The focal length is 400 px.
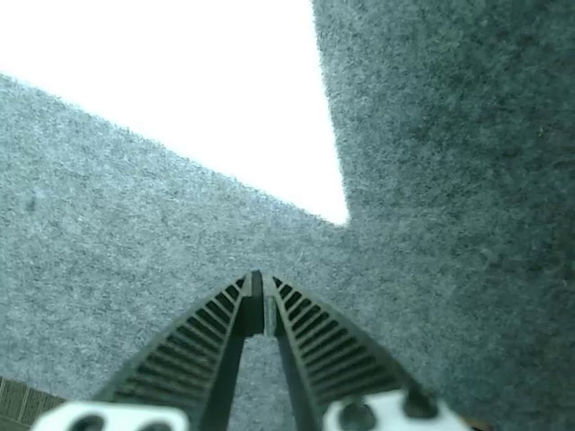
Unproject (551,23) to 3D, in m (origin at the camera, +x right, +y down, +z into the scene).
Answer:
(0.120, -0.087, 0.182)

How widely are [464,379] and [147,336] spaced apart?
0.190 meters

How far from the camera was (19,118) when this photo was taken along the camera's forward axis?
0.679 ft

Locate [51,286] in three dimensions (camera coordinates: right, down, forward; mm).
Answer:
(-136, 41, 236)

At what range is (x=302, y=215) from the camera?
216mm

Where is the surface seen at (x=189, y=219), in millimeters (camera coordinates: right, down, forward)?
(-52, 2, 220)

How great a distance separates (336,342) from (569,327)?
204 millimetres

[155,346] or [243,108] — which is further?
[243,108]

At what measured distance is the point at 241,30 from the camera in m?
0.190

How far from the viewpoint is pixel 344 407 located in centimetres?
7.6

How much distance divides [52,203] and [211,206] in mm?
87

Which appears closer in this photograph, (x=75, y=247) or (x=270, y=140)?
(x=270, y=140)

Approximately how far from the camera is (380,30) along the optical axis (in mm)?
187

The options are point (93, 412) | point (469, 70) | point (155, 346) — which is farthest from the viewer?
point (469, 70)

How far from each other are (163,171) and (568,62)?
7.97 inches

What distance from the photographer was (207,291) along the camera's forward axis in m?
0.233

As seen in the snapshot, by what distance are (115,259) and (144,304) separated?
3.2cm

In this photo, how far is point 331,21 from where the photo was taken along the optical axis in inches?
7.35

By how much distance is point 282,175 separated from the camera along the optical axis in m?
0.210

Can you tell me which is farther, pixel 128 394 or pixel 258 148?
pixel 258 148

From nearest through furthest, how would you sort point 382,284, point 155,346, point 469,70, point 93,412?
1. point 93,412
2. point 155,346
3. point 469,70
4. point 382,284

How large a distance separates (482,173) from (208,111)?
141 mm

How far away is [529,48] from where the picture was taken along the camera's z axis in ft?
0.610
